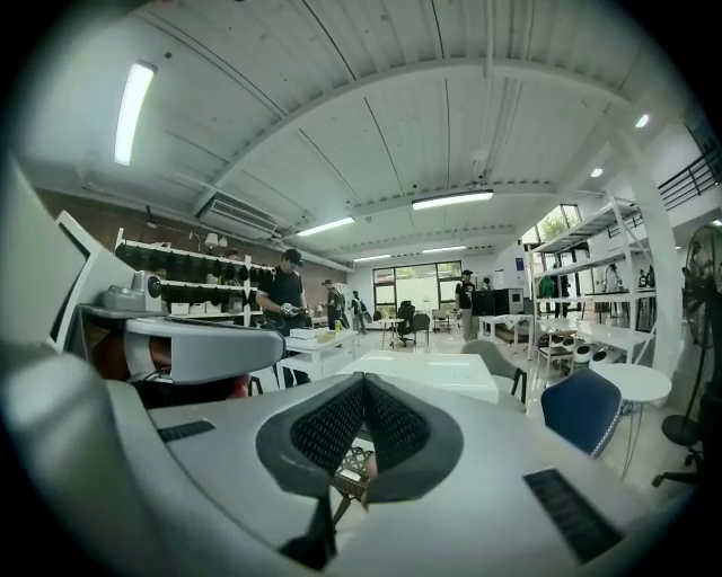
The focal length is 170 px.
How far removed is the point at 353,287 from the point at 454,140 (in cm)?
433.4

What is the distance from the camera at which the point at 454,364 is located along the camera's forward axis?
0.451m

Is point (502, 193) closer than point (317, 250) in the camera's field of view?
Yes

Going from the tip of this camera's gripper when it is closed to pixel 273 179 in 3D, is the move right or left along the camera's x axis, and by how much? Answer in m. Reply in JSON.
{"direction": "left", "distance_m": 1.327}

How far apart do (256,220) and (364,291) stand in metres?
3.410

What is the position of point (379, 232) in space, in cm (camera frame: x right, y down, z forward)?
(39.5, -144.2, 426.0)

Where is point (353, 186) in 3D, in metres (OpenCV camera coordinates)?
(-0.168, -1.609, 2.442)

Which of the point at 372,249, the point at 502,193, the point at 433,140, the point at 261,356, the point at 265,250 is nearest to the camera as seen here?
the point at 261,356

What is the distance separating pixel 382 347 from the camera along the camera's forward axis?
13.176 feet

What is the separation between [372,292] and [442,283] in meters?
2.130

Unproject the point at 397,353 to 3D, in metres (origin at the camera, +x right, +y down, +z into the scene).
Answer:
(0.125, 0.244, 0.608)

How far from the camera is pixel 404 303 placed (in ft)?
14.086

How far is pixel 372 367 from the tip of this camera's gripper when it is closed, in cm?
42.8

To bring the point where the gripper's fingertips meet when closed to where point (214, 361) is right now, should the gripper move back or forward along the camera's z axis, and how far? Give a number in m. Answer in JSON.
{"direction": "back", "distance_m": 0.031}

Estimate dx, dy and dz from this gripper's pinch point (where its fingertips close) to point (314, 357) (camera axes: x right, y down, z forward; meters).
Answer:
(-0.416, 0.534, 1.240)

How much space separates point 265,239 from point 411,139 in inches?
134.91

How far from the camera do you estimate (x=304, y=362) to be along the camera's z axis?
1.500m

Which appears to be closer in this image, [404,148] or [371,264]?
[404,148]

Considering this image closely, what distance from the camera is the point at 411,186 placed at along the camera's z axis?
2441 mm

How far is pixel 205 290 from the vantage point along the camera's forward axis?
6.405 ft

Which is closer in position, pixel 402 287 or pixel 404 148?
pixel 404 148

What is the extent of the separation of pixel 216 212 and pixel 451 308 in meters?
5.954

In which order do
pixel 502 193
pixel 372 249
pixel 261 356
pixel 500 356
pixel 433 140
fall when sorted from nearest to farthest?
pixel 261 356 < pixel 500 356 < pixel 433 140 < pixel 502 193 < pixel 372 249

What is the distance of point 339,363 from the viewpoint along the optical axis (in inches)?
69.08

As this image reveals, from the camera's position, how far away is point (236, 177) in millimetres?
1849

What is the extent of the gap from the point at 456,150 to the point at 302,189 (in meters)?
2.284

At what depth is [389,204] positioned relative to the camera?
2.765 meters
